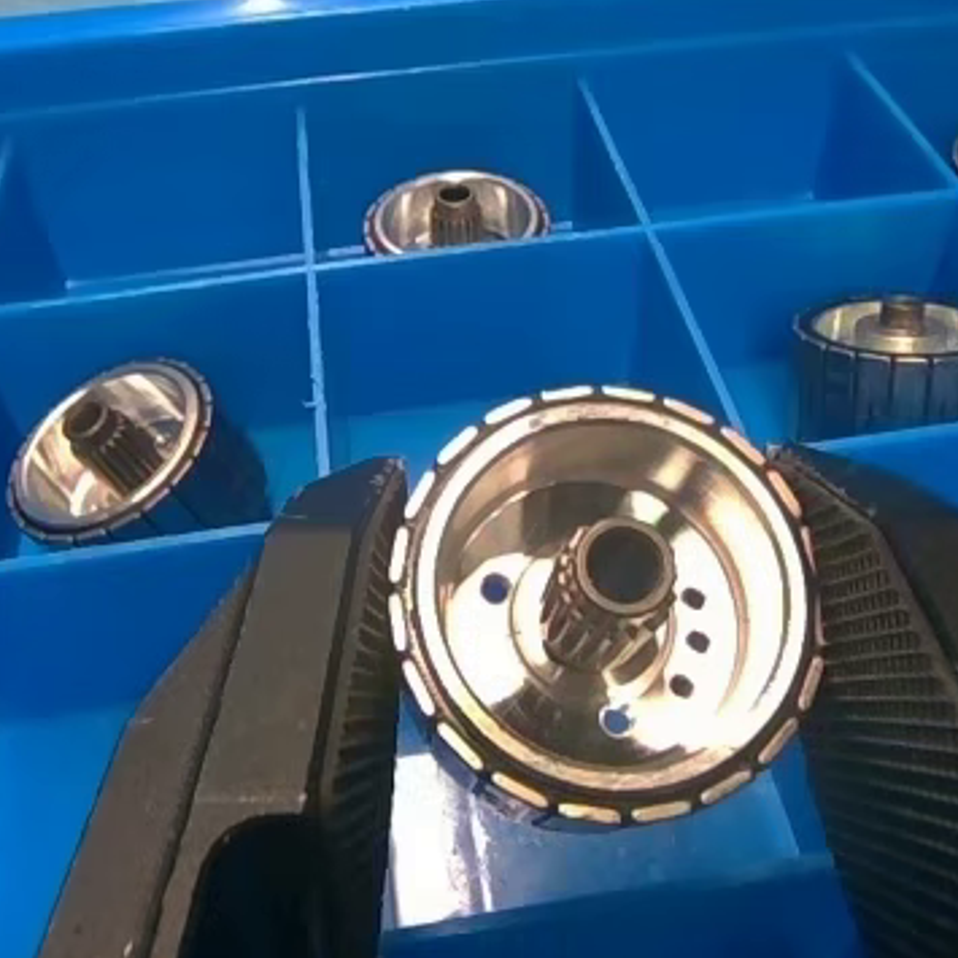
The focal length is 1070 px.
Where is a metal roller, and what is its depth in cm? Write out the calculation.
Pixel: (603, 613)
Edge pixels: (567, 389), (634, 820)
Span in pixels = √((634 − 567)² + (820 − 389)²) = 436 px
Physical span ≈ 3.6 cm
Distance from the camera = focal length × physical span ÷ span in pixels = 1070 × 3.6 ÷ 436 = 8.8 cm
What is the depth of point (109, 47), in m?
0.187
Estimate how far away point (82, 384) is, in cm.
17.3
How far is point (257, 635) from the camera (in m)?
0.072
